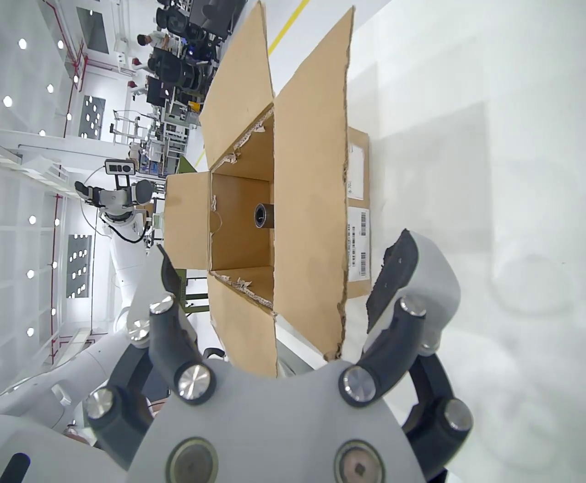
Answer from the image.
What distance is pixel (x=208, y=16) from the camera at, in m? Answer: It's roughly 2.820 m from the lens.
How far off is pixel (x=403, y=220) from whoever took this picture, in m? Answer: The depth is 0.274 m.
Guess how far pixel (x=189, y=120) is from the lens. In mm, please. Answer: Pixel (x=189, y=120) sits about 4310 mm away.
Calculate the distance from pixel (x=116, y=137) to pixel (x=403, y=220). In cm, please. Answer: I get 736.5 cm.
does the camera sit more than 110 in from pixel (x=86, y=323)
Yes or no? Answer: yes
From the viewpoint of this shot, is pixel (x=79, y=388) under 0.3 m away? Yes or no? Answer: no
